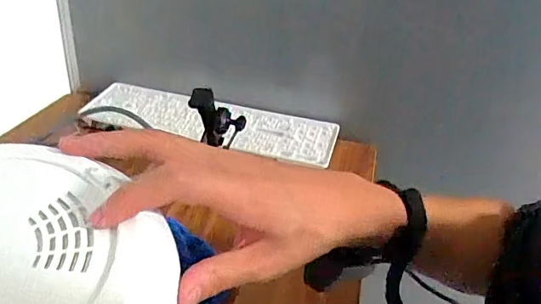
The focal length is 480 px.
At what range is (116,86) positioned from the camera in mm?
890

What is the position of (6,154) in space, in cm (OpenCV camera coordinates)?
(-15.8, 0.1, 28.8)

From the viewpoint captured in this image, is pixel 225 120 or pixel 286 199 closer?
pixel 286 199

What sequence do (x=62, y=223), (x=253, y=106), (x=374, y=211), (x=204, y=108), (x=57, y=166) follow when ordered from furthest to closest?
1. (x=253, y=106)
2. (x=204, y=108)
3. (x=374, y=211)
4. (x=57, y=166)
5. (x=62, y=223)

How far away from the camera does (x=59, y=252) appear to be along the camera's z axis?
0.24 meters

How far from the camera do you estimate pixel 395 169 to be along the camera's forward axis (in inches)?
34.48

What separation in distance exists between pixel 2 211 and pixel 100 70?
781 millimetres

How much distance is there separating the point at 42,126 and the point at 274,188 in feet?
2.15

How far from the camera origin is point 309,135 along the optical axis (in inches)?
31.77

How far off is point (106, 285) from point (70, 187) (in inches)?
2.93

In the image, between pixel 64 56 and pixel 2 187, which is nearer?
pixel 2 187

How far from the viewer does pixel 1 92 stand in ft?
3.31

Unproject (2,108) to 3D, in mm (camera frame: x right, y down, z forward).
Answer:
(-578, -94, 1036)

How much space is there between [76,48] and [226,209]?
784 millimetres

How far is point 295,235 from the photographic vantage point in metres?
0.29

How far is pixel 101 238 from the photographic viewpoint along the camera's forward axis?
24.5cm

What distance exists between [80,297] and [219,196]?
85 millimetres

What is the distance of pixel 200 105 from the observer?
58.3cm

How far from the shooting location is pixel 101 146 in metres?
0.28

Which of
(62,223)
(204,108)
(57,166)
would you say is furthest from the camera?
(204,108)

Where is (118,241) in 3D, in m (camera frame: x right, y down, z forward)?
(-0.077, 0.045, 0.242)

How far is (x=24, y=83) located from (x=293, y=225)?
36.07 inches
